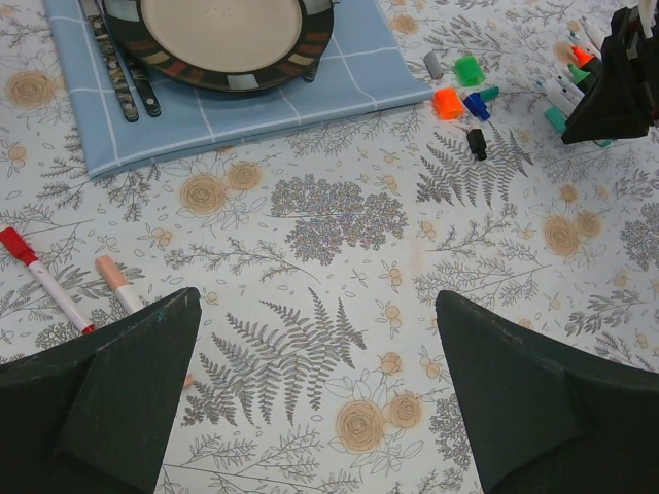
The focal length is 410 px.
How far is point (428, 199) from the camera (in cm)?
40.5
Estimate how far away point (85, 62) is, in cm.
36.9
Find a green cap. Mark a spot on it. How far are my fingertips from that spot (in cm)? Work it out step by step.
Where the fingertips would meet: at (317, 299), depth ~ 14.9 cm
Green cap: at (467, 69), depth ~ 45.6 cm
Forward = object depth - fingertip depth = 45.6 - 14.9 = 30.7 cm
Right of the fingertips ~ 16.8 cm
Down from the fingertips ~ -22.4 cm
Straight-line distance = sqrt(forward**2 + right**2 + down**2) = sqrt(30.7**2 + 16.8**2 + (-22.4)**2) = 41.6 cm
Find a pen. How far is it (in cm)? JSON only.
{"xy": [78, 321], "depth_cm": 30.0}
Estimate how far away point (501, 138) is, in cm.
44.9
